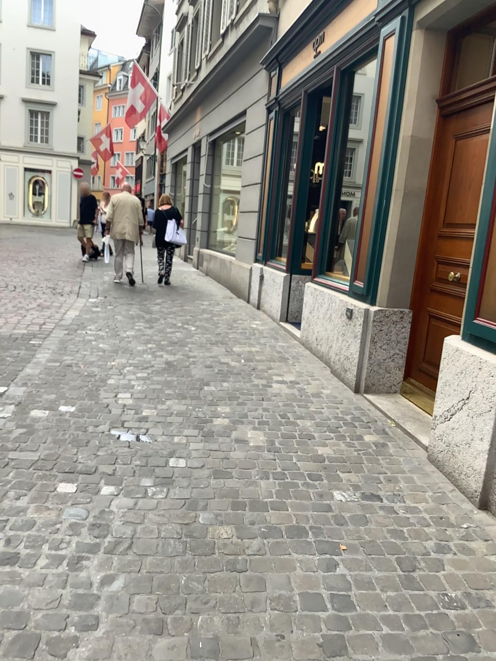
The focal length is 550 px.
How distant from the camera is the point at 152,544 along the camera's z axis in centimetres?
218

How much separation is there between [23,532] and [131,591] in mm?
550

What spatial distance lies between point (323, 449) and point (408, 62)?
272 cm

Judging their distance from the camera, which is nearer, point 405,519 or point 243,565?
point 243,565

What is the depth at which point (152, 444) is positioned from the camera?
3080 millimetres

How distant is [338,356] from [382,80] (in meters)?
2.18

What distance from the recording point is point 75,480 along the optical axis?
2.60m

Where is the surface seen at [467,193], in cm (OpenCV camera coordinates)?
(143, -84, 357)

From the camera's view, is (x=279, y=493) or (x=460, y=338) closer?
(x=279, y=493)

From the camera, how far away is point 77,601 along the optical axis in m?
1.84

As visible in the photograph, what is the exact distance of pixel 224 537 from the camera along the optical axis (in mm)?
2264

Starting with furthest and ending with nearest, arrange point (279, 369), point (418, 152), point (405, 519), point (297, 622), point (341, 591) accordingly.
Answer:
1. point (279, 369)
2. point (418, 152)
3. point (405, 519)
4. point (341, 591)
5. point (297, 622)

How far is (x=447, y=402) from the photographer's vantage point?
9.79 ft

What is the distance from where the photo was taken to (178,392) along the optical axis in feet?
13.0

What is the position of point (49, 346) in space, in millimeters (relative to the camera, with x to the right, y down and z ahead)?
(-1732, 199, 4836)

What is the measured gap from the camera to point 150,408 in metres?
3.61

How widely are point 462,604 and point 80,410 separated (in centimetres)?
239

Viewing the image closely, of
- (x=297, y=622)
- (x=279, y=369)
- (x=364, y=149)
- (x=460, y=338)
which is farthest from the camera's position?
(x=279, y=369)

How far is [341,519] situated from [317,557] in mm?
332

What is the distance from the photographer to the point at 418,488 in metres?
2.80

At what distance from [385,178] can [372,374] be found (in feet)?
4.85

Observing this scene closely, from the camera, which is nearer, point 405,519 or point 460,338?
point 405,519

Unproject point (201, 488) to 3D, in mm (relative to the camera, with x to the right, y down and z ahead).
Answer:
(-218, 790, 2648)
